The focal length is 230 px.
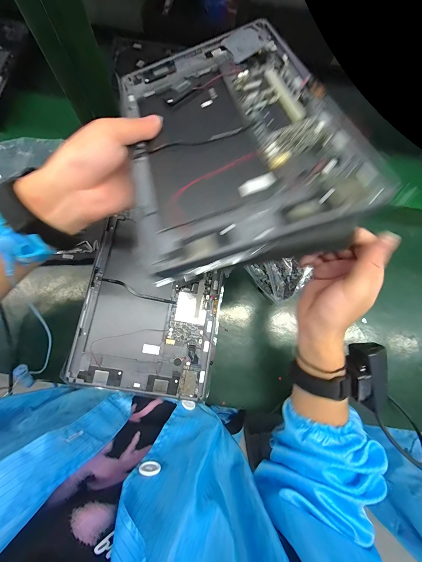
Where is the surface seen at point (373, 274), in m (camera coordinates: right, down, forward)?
(0.142, -0.005, 0.203)

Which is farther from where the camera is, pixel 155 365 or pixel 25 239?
pixel 155 365

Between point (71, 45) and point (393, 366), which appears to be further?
point (393, 366)

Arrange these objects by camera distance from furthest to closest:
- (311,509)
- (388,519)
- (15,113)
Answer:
(388,519)
(15,113)
(311,509)

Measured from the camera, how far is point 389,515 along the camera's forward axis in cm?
53.2

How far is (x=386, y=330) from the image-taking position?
39.7 cm

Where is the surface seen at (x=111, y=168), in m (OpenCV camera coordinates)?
(-0.085, -0.095, 0.197)

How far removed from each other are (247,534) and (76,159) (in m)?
0.356

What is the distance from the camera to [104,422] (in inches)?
9.69

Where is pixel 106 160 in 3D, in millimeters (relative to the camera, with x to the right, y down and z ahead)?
(-85, -99, 190)

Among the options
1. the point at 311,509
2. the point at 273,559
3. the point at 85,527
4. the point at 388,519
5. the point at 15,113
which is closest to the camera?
the point at 85,527

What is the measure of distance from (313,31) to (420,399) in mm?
711

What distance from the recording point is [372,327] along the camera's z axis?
394mm

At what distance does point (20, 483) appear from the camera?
149 millimetres

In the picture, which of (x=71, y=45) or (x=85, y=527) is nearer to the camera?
(x=85, y=527)

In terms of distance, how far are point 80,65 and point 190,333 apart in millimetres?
329

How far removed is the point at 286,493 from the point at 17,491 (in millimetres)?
239

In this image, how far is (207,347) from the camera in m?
0.297

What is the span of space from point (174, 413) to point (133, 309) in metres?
0.146

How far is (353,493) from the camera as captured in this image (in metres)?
0.237

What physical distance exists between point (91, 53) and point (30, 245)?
0.759 ft

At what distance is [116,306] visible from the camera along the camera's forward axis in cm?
30.0

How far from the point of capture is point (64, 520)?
0.523ft
